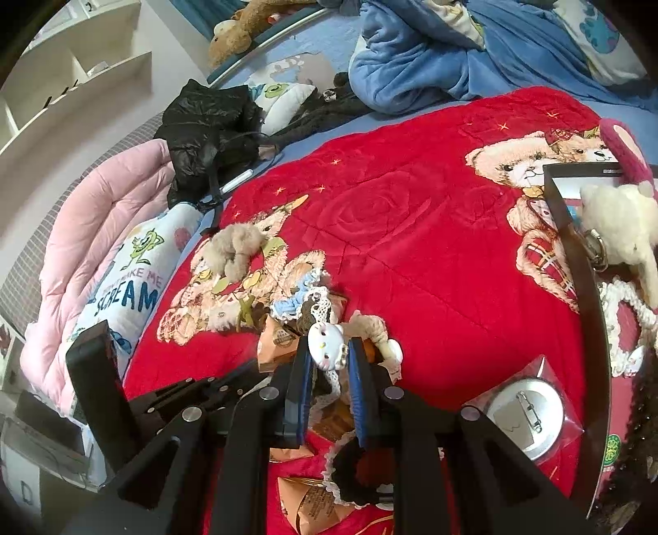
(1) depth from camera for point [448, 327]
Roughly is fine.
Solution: 0.17 m
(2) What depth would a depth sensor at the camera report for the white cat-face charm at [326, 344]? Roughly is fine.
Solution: 0.11 m
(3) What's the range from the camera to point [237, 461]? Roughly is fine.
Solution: 0.05 m
